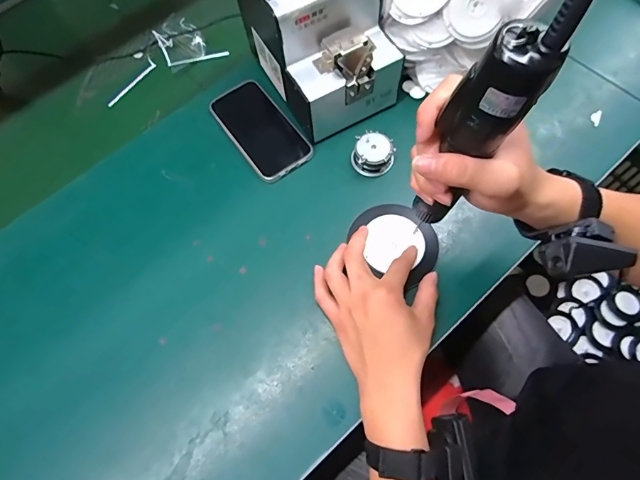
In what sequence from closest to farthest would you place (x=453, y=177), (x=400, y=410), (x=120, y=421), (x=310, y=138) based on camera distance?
1. (x=453, y=177)
2. (x=400, y=410)
3. (x=120, y=421)
4. (x=310, y=138)

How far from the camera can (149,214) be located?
474 millimetres

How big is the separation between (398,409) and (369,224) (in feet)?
0.65

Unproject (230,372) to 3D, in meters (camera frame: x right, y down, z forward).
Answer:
(-0.091, 0.135, 0.404)

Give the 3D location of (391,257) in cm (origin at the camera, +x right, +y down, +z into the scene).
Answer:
(7.8, 1.9, 43.5)

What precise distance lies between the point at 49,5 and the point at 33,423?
2.510 ft

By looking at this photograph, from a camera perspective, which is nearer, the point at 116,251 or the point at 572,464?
the point at 572,464

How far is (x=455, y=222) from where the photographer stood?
451mm

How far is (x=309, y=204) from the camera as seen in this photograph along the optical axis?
1.528 feet

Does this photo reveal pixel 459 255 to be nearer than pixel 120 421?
No

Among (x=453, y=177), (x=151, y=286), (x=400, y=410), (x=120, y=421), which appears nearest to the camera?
(x=453, y=177)

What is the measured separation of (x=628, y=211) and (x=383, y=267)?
8.79 inches

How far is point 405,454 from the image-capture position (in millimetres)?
326

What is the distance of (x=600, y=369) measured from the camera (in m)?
0.34

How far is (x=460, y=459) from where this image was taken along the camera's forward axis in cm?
34.1

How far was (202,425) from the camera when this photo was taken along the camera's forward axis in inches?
15.29

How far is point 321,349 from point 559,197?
25.5 cm

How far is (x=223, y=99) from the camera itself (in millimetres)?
522

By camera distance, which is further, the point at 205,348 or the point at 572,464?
the point at 205,348

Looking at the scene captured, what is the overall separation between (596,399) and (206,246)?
396 mm

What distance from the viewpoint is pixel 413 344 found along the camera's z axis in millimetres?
358

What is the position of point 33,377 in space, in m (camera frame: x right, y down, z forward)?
(-0.286, 0.137, 0.395)

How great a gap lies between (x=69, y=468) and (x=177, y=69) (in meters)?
0.51
